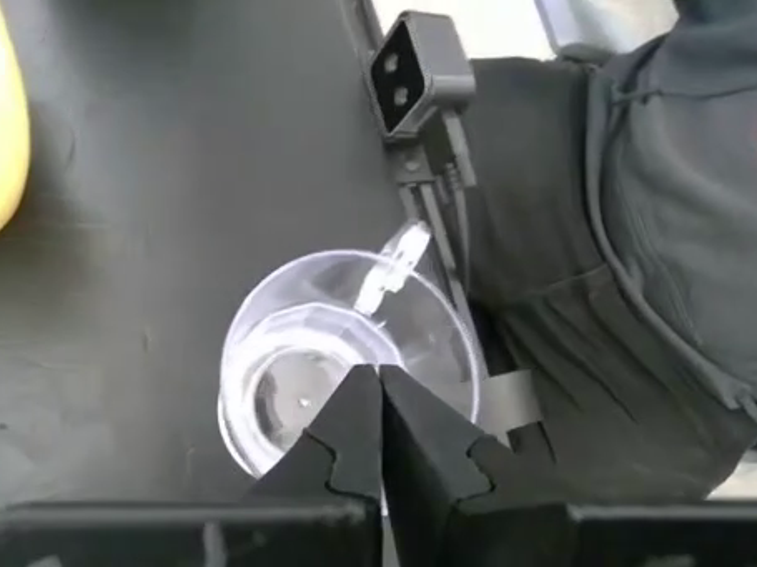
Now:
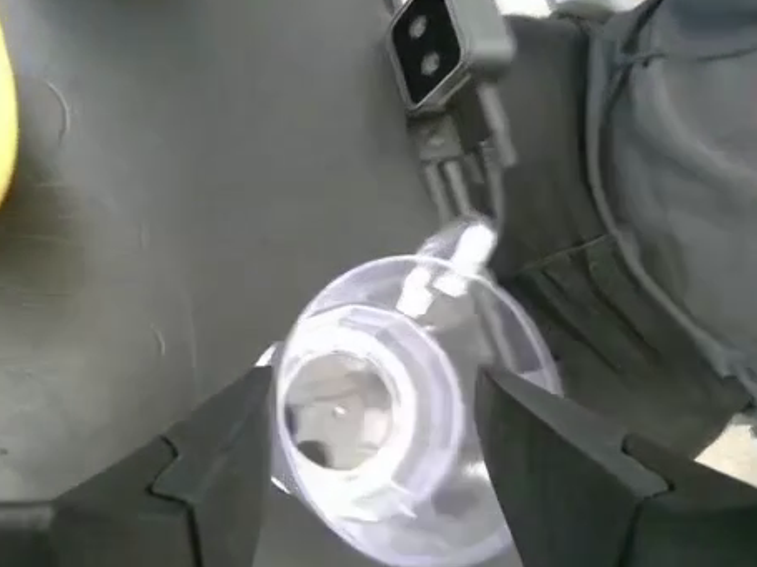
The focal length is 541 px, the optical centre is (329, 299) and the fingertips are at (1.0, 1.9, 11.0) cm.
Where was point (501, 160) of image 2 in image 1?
[464, 181]
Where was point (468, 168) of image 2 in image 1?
[437, 190]
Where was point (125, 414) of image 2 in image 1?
[116, 402]
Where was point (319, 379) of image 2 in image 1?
[288, 373]
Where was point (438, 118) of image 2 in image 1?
[413, 145]
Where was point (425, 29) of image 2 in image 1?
[397, 64]
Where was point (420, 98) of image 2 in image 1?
[393, 126]
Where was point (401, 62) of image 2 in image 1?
[378, 94]
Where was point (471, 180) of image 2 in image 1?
[440, 200]
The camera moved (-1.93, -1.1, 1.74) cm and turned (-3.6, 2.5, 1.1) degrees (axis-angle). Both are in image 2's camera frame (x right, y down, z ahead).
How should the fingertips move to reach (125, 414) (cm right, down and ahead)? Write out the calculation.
In image 1: (116, 402)
Lens distortion: small
Corrected for the turn = (116, 402) rotated by (3.6, -2.5, -1.1) degrees = (92, 373)
Parallax in y = 373 - 414 = -41 px
Pixels from centre = 373 - 299 = 74 px
Depth = (focal length * move down - pixels from centre * move ahead) / parallax = (541 * (-1.1) - 74 * 1.74) / (-41) = (-595.1 - 128.76) / (-41) = -723.86 / (-41) = 17.7 cm
Right of the camera = (x - centre x) * depth / focal length = (125 - 329) * 17.7 / 541 = -6.7 cm
Down from the camera = (y - centre y) * depth / focal length = (414 - 299) * 17.7 / 541 = 3.8 cm
Offset = (right, down, depth) - fingertips = (-6.7, 3.8, 17.7) - (1.0, 1.9, 11.0) = (-7.7, 1.9, 6.7) cm
Would closing now pinch that exact spot? no
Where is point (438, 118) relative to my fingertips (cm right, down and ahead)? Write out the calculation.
In image 1: (413, 145)
Lens distortion: small
Corrected for the turn = (413, 145) rotated by (3.6, -2.5, -1.1) degrees = (387, 107)
Parallax in x = 387 - 438 = -51 px
Pixels from centre = 387 - 329 = 58 px
Depth = (focal length * move right - pixels from centre * move ahead) / parallax = (541 * (-1.93) - 58 * 1.74) / (-51) = (-1044.13 - 100.92) / (-51) = -1145.05 / (-51) = 22.5 cm
Right of the camera = (x - centre x) * depth / focal length = (438 - 329) * 22.5 / 541 = 4.5 cm
Down from the camera = (y - centre y) * depth / focal length = (118 - 299) * 22.5 / 541 = -7.5 cm
Offset = (right, down, depth) - fingertips = (4.5, -7.5, 22.5) - (1.0, 1.9, 11.0) = (3.5, -9.4, 11.5) cm
Would closing now pinch that exact spot? no
